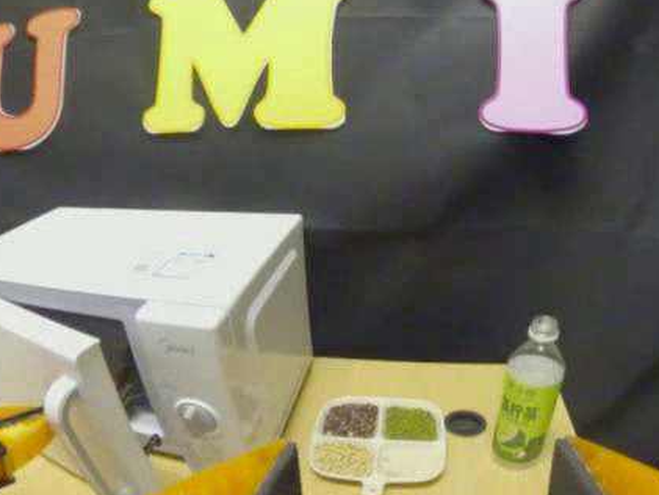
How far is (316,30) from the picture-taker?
0.772m

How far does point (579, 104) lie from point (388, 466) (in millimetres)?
649

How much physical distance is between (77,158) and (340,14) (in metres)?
0.567

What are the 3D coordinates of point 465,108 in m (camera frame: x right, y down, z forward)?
(0.206, -0.247, 0.736)

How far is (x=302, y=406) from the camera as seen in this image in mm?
676

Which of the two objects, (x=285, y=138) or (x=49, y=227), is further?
(x=285, y=138)

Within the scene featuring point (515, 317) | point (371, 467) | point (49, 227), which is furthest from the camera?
point (515, 317)

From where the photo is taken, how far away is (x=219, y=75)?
810 millimetres

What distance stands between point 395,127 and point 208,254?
39.2 cm

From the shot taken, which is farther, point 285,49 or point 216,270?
point 285,49

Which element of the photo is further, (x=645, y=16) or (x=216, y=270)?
(x=645, y=16)

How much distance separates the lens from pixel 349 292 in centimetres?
86.9

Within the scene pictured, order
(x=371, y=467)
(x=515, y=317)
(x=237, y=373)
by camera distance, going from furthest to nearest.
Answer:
(x=515, y=317) > (x=371, y=467) > (x=237, y=373)

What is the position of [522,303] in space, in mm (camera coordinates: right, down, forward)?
(324, 108, 803)

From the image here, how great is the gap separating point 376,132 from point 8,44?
0.814 metres

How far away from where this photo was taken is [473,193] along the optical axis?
0.767m

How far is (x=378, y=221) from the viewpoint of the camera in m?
0.822

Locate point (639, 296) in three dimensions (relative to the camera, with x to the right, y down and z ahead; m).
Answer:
(0.528, 0.096, 0.741)

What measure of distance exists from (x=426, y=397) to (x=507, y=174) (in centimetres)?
40.7

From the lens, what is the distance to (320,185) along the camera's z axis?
0.833 metres

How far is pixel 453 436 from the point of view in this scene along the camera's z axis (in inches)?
23.29

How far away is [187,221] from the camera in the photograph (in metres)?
0.703

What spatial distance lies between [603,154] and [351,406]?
580 millimetres
